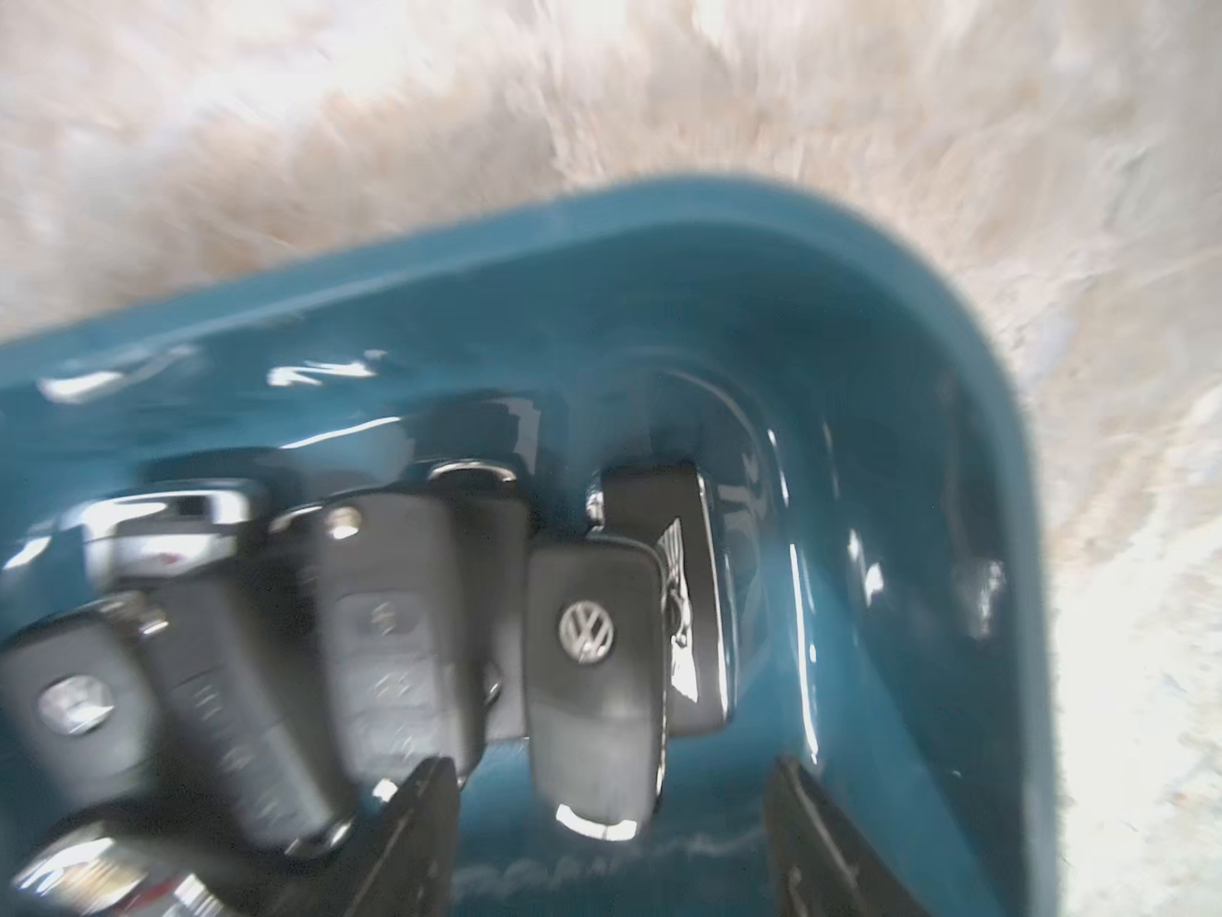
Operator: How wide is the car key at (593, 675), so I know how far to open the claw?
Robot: About 34 mm
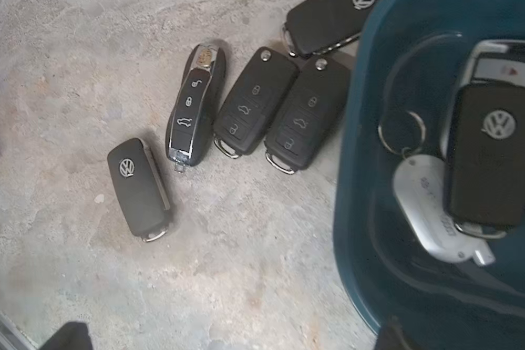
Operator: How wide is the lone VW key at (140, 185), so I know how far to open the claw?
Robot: About 37 mm
